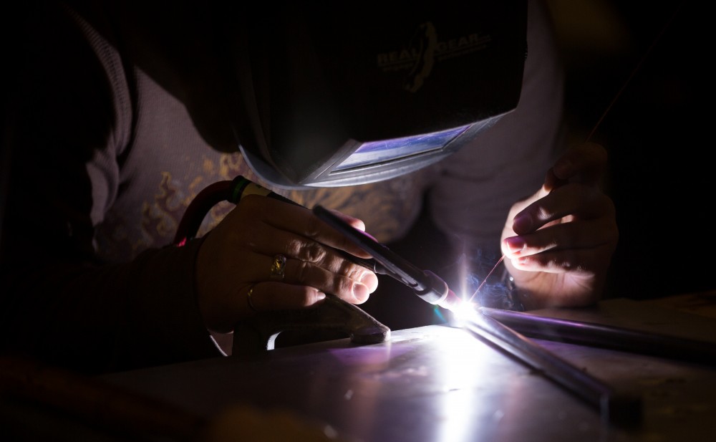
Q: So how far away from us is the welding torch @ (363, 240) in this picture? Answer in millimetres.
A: 561 millimetres
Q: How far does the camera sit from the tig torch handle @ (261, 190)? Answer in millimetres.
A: 645 millimetres
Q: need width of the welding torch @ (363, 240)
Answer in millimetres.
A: 25 millimetres
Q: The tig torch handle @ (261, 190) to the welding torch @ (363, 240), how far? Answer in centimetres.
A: 11.8 centimetres
